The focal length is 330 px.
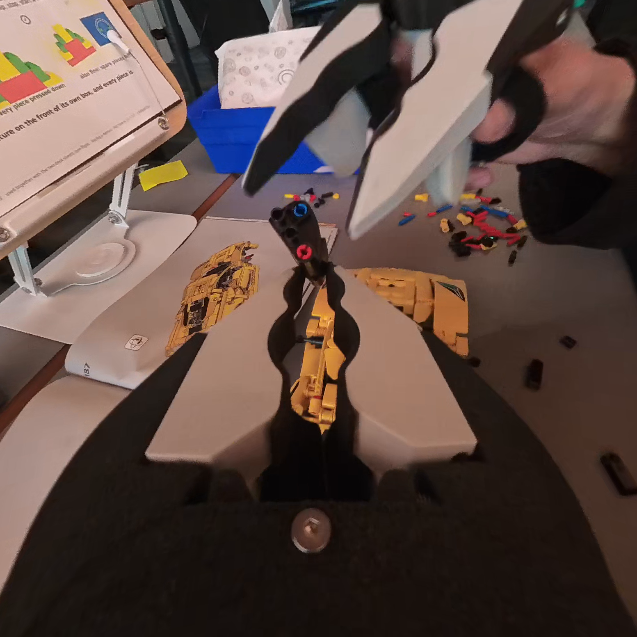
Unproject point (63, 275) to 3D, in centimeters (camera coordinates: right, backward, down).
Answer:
(-31.6, -40.9, -5.6)

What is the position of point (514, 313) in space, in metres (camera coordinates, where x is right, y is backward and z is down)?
(0.178, -0.297, -0.006)

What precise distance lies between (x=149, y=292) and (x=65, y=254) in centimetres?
19.0

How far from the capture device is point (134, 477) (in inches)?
2.45

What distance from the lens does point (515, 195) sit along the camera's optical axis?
0.403 metres

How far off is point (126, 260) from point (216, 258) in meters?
0.117

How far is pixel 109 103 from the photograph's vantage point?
310 millimetres

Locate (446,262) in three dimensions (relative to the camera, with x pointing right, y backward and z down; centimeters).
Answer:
(13.6, -34.7, -6.1)

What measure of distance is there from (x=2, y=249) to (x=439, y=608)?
1.114 ft

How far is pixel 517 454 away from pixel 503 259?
325 mm

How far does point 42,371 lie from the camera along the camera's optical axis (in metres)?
0.329

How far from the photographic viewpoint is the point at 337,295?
0.127 m

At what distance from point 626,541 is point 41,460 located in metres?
0.390

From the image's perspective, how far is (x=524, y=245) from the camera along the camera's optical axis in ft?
1.137

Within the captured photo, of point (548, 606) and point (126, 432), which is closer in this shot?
point (548, 606)

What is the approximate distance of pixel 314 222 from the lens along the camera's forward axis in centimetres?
12.7

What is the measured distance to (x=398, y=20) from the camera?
0.471ft

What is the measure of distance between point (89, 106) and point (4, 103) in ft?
0.208

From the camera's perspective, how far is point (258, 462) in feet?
0.235
